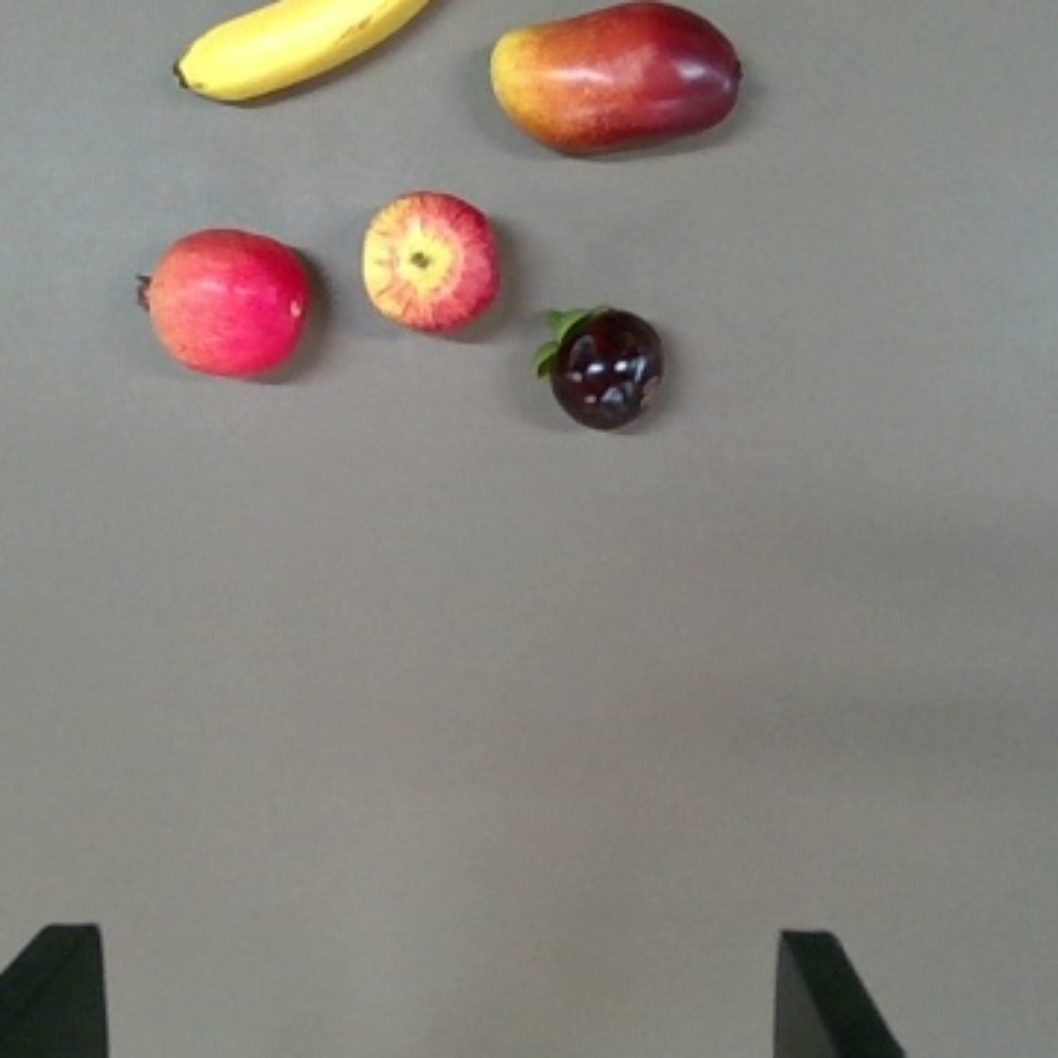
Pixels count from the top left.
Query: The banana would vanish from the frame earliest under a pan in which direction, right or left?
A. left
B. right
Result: B. right
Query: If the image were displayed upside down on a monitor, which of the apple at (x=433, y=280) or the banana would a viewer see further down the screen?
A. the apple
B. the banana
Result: B. the banana
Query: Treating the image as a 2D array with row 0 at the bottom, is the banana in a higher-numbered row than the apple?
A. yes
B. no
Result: A. yes
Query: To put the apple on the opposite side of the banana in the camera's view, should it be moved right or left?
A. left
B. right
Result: A. left
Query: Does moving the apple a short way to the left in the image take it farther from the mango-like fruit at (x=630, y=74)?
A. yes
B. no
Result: A. yes
